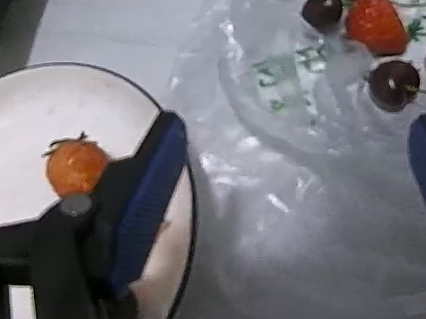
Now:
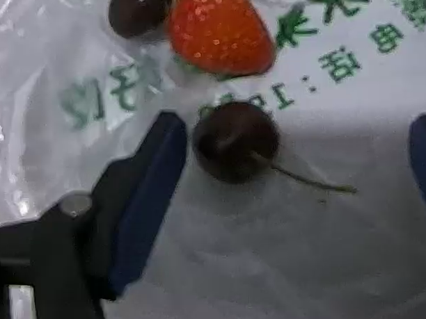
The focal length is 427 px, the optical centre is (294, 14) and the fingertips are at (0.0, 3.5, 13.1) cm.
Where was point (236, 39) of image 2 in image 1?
[390, 30]
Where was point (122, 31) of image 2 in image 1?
[312, 23]
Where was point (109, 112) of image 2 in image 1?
[300, 73]
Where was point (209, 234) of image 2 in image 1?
[378, 142]
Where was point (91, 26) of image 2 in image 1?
[283, 22]
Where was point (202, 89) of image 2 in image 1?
[364, 61]
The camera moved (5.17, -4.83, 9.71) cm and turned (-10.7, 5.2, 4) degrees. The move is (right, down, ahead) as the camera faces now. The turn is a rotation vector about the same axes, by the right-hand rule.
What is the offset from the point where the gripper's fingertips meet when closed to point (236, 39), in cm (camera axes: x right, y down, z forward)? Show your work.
In image 1: (390, 30)
Lens distortion: small
Corrected for the turn = (390, 30) rotated by (10.7, -5.2, -4) degrees = (349, -55)
Parallax in x = 349 - 236 = 113 px
Pixels from centre = 349 - 294 = 55 px
Depth = (focal length × move right - pixels from centre × move ahead) / parallax = (427 × 5.17 - 55 × 9.71) / 113 = (2207.59 - 534.05) / 113 = 1673.54 / 113 = 14.8 cm
Right of the camera = (x - centre x) × depth / focal length = (236 - 294) × 14.8 / 427 = -2.0 cm
Down from the camera = (y - centre y) × depth / focal length = (39 - 14) × 14.8 / 427 = 0.9 cm
From the fingertips = (right, down, depth) - fingertips = (-2.0, 0.9, 14.8) - (0.0, 3.5, 13.1) = (-2.0, -2.6, 1.7) cm
Would the fingertips close on that exact spot? no
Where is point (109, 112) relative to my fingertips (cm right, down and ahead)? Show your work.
In image 1: (300, 73)
Lens distortion: too large to triangulate
Depth by eye ≈ 14.8 cm
Right of the camera ≈ -7.0 cm
Down from the camera ≈ 3.7 cm
From the fingertips = (right, down, depth) - fingertips = (-7.0, 3.7, 14.8) - (0.0, 3.5, 13.1) = (-7.0, 0.2, 1.7) cm
Would the fingertips close on that exact spot? no
